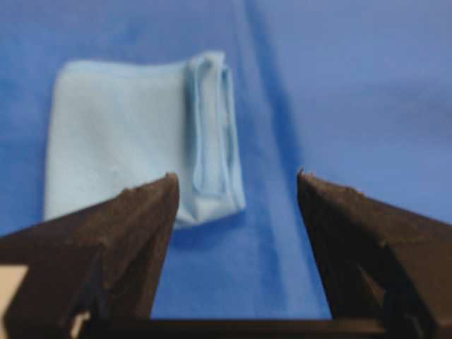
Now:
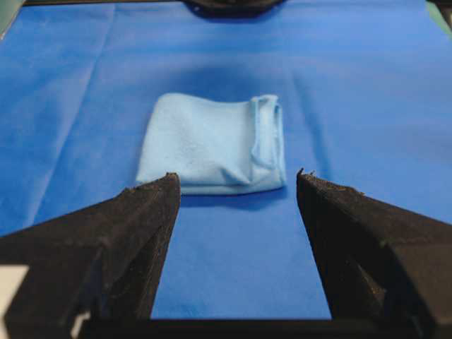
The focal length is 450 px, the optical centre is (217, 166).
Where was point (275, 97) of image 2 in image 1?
[222, 56]
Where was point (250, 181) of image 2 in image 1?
[195, 220]
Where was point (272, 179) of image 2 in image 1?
[224, 209]
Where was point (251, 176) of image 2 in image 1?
[196, 213]
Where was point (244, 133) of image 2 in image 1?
[181, 133]
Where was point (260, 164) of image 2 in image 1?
[205, 196]
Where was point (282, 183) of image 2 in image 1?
[237, 210]
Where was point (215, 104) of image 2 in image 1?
[140, 77]
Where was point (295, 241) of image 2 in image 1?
[261, 295]
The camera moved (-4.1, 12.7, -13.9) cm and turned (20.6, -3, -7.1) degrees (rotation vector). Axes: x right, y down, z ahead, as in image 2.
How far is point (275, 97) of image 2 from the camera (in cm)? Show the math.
Match in image 1: (222, 56)
Lens distortion: small
Corrected for the turn = (222, 56) rotated by (-20.6, 3, 7.1) degrees = (249, 223)
Disparity in y = 223 - 97 = 126 px
Pixels from centre = 223 - 166 = 57 px
Depth = (focal length * move down - pixels from centre * move ahead) / disparity = (450 * 12.7 - 57 * (-13.9)) / 126 = (5715 - (-792.3)) / 126 = 6507.3 / 126 = 51.6 cm
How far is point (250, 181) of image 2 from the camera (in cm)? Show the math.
Match in image 1: (195, 220)
Lens distortion: small
Corrected for the turn = (195, 220) rotated by (-20.6, 3, 7.1) degrees = (199, 397)
Disparity in y = 397 - 181 = 216 px
Pixels from centre = 397 - 166 = 231 px
Depth = (focal length * move down - pixels from centre * move ahead) / disparity = (450 * 12.7 - 231 * (-13.9)) / 216 = (5715 - (-3210.9)) / 216 = 8925.9 / 216 = 41.3 cm
